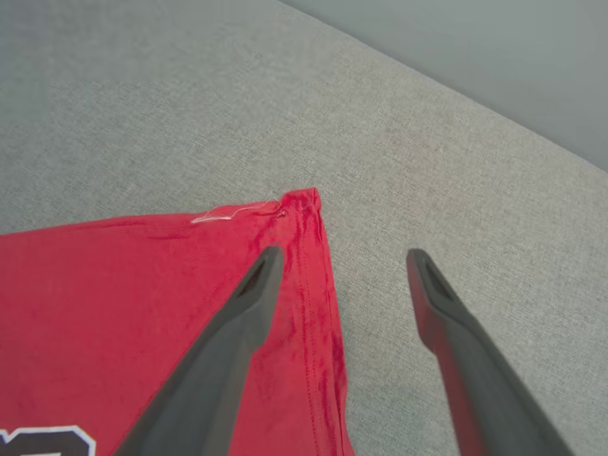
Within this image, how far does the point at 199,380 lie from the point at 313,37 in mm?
300

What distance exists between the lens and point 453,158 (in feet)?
0.813

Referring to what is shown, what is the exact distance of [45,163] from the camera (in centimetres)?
23.2

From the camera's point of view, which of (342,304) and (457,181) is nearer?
(342,304)

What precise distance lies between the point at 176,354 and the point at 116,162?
5.58 inches

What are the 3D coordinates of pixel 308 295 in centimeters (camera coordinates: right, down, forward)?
(0.3, 4.5, 21.0)

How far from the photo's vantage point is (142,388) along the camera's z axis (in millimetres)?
186

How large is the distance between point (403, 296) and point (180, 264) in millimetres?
152

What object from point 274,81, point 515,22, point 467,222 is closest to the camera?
point 467,222

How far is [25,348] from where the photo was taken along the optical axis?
0.634 feet

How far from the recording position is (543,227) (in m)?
0.233

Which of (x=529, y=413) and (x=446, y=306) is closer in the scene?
(x=529, y=413)

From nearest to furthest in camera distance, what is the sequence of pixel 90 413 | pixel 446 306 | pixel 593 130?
pixel 446 306
pixel 90 413
pixel 593 130

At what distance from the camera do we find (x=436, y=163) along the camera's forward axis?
24.5cm

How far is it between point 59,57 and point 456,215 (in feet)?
1.112

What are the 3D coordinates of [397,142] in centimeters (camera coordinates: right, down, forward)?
(7.7, -7.0, 24.9)

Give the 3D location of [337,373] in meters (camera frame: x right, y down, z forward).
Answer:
(0.022, 0.094, 0.199)

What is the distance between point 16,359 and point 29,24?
267 millimetres

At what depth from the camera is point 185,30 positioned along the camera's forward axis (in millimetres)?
270

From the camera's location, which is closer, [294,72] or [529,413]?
[529,413]

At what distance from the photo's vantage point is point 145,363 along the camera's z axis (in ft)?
0.629

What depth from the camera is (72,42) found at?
0.855ft

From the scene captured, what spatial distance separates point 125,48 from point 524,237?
35.6 centimetres
